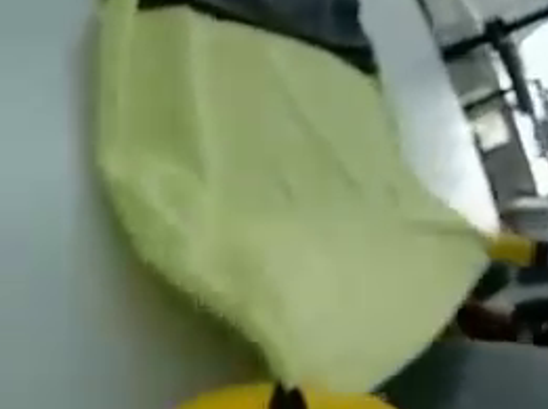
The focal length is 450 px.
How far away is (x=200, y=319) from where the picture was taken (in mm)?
199

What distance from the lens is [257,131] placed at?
0.234 metres

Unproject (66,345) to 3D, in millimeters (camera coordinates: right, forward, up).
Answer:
(-77, 147, -52)

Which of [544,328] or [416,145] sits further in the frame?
[544,328]

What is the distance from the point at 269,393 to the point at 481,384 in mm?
227

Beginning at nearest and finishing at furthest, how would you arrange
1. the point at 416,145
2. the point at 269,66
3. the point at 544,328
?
the point at 269,66 → the point at 416,145 → the point at 544,328

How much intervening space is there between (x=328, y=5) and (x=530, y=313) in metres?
1.059

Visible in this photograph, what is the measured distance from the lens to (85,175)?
6.84 inches

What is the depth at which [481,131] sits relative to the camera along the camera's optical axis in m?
2.441

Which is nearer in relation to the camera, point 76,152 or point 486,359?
point 76,152

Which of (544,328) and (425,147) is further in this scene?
(544,328)

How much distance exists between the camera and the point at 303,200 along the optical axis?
235mm

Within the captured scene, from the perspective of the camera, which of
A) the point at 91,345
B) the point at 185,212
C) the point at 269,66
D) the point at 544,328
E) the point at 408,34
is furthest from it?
the point at 544,328

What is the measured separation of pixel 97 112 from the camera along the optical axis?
185 millimetres

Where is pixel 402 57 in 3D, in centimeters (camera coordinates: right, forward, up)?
(17.8, 58.2, 20.4)

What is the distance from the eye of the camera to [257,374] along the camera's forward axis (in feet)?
0.697

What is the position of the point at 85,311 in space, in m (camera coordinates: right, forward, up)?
(-0.072, 0.157, -0.041)

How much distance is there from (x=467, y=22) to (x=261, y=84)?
89.25 inches

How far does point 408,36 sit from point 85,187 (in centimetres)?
61.6

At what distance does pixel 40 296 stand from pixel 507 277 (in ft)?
5.744

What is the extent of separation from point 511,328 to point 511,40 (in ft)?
2.457

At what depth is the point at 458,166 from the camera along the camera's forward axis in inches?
24.88

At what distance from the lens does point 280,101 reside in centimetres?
26.0
